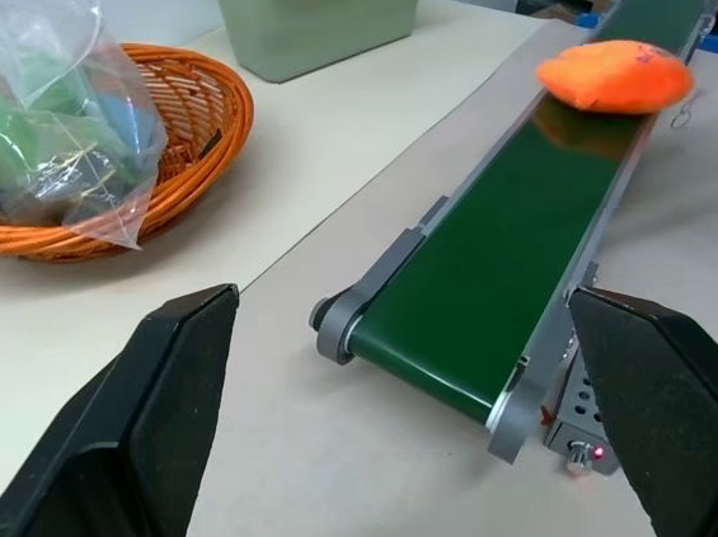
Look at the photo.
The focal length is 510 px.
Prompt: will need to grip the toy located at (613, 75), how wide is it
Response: 5.9 cm

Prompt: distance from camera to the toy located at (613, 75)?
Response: 37.3 cm

